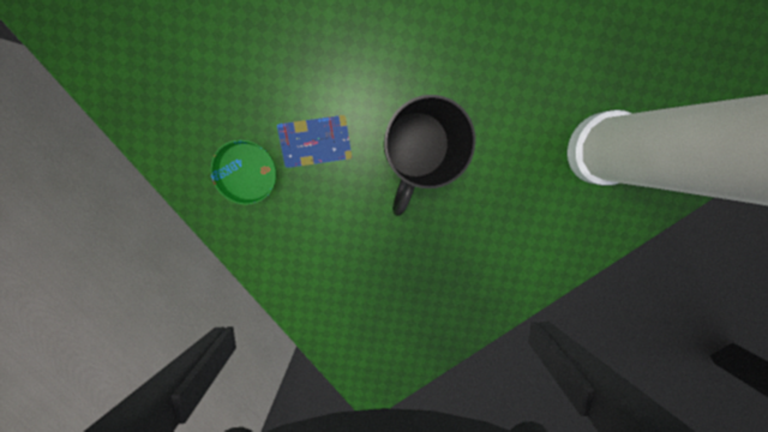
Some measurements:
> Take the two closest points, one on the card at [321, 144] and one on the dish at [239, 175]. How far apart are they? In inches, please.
0.5 in
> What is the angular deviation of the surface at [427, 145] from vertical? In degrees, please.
90°
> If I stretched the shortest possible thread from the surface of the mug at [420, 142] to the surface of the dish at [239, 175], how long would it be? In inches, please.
5.3 in
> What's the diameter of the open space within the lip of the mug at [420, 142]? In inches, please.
3.2 in
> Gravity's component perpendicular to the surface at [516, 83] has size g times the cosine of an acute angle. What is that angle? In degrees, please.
0°
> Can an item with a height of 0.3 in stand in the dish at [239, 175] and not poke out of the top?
Yes
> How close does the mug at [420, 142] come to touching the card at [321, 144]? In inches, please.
1.6 in
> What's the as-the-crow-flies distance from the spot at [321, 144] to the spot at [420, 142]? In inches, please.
4.9 in
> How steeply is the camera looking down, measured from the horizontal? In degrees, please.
78°
